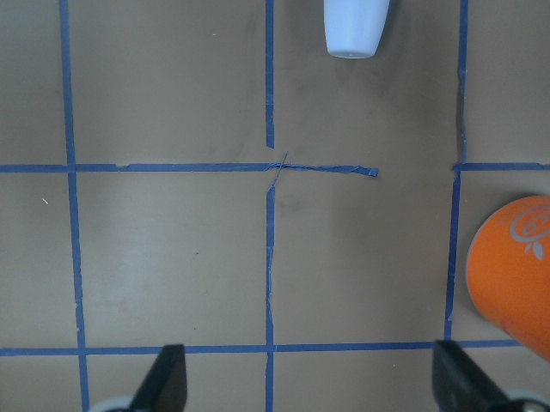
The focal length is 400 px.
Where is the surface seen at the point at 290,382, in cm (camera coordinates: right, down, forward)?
(1.9, 23.4, 53.3)

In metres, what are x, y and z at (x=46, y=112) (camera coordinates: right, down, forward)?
(-0.277, -0.114, 0.480)

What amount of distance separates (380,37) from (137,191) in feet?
1.11

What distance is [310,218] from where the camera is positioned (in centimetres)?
50.7

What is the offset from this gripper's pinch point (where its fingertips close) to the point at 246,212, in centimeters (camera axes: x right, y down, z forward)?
(-5.0, -5.1, 34.3)

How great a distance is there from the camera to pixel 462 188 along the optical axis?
0.51 meters

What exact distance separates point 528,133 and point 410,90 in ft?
0.53

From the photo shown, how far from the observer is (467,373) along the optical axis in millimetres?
120

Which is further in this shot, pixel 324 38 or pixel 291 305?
pixel 291 305

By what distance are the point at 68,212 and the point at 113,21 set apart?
0.779 feet

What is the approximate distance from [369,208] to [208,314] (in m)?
0.25

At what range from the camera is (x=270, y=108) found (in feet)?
1.61

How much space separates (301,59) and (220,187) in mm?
185

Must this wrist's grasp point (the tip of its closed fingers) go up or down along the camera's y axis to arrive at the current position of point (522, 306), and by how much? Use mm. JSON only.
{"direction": "down", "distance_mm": 43}

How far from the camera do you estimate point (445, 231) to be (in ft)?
1.69

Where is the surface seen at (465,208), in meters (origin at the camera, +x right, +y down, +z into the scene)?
(0.244, 0.001, 0.513)

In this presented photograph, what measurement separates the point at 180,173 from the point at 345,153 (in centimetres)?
20.7

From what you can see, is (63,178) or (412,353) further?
(412,353)

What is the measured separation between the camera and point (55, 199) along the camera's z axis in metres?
0.49

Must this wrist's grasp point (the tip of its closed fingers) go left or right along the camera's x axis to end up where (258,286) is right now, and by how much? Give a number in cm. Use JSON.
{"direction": "left", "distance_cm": 3.5}

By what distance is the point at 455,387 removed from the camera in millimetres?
127

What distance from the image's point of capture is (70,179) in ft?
1.61

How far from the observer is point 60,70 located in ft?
1.56

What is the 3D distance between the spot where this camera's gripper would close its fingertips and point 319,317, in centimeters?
37.6
